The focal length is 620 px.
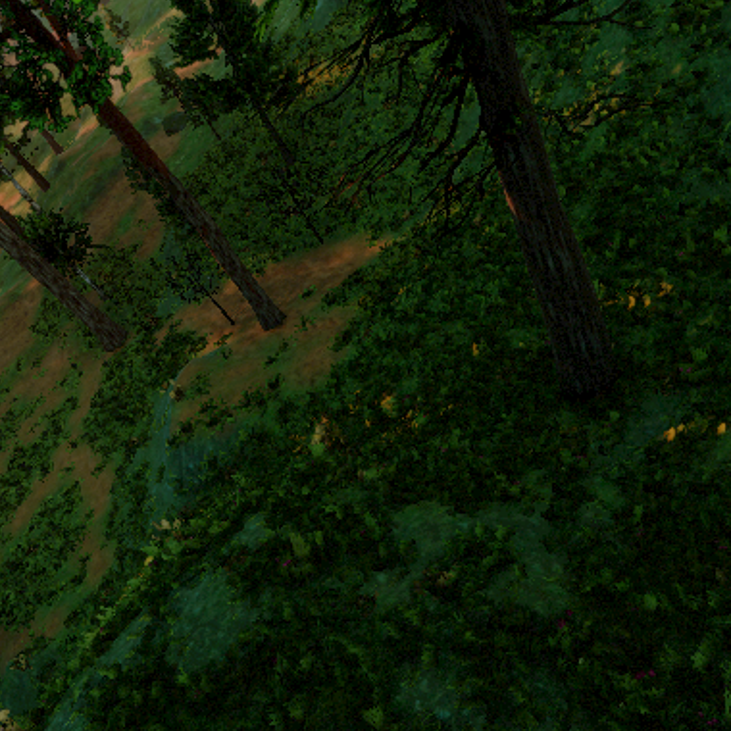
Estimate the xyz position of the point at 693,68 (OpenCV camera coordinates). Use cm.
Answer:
(723, -650, 1373)

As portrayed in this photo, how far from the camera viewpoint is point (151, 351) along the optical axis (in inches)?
1019

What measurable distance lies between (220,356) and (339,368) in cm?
578

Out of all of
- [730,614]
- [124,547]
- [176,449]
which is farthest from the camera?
[124,547]

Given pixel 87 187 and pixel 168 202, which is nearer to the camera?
pixel 168 202

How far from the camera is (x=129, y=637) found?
8.38m

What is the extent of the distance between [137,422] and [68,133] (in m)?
46.2

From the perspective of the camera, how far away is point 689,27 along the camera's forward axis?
13955 millimetres

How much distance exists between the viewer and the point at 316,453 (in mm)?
12303

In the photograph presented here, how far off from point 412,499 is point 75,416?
73.8 feet

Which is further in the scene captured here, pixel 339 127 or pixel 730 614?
pixel 339 127

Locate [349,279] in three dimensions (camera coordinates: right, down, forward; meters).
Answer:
(-0.51, -2.71, 20.08)

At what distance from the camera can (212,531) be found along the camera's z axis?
10324 mm

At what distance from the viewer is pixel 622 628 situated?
6.04 m

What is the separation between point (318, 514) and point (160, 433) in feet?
43.8

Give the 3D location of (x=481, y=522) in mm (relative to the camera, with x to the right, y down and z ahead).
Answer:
(1565, 2121, 8130)

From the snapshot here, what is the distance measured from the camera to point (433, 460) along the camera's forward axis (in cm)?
1018

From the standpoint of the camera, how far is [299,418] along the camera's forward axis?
16648 mm

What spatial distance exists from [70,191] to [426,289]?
1430 inches

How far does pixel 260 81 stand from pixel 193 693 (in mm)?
22708

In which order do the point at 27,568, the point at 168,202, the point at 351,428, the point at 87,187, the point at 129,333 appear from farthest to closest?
the point at 87,187 → the point at 129,333 → the point at 168,202 → the point at 27,568 → the point at 351,428

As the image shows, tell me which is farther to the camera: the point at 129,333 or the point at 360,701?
the point at 129,333

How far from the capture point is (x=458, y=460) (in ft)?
32.3
